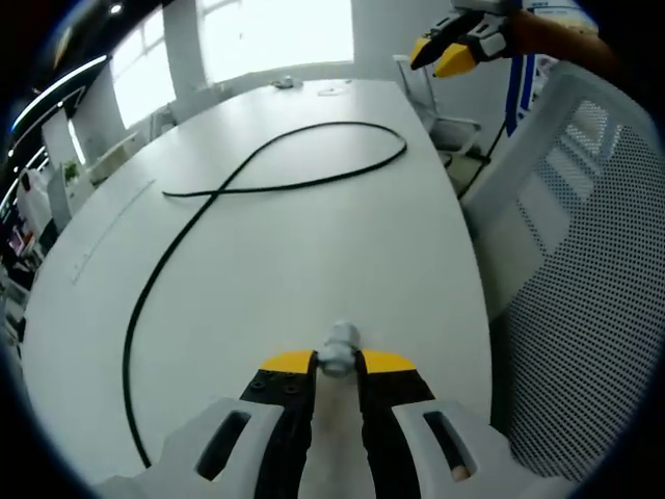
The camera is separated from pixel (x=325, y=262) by 17.7cm.
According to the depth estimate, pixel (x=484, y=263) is 18.1cm from the camera.
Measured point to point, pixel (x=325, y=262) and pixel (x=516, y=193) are 19.5cm apart.
